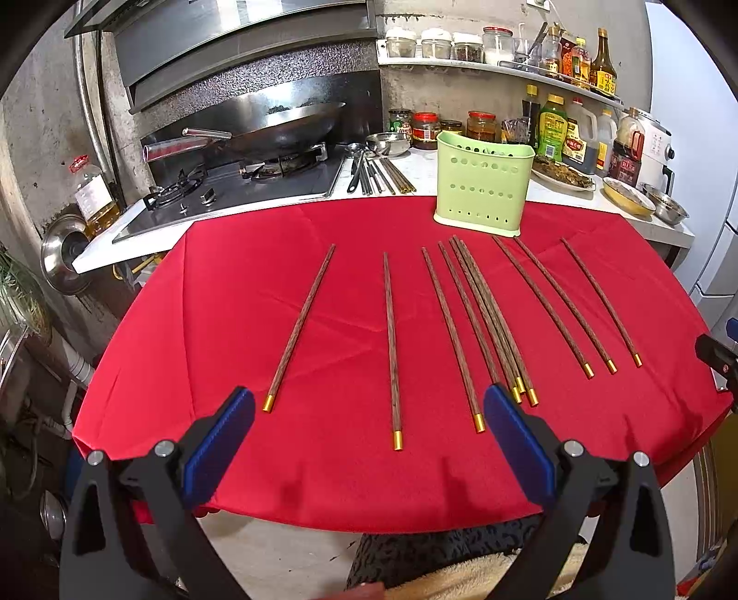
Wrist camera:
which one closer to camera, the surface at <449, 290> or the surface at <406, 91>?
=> The surface at <449, 290>
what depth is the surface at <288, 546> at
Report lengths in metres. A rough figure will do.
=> 0.61 m
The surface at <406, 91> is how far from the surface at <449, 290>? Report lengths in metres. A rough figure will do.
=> 0.72 m
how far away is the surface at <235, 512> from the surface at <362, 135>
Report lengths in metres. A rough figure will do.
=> 0.94 m
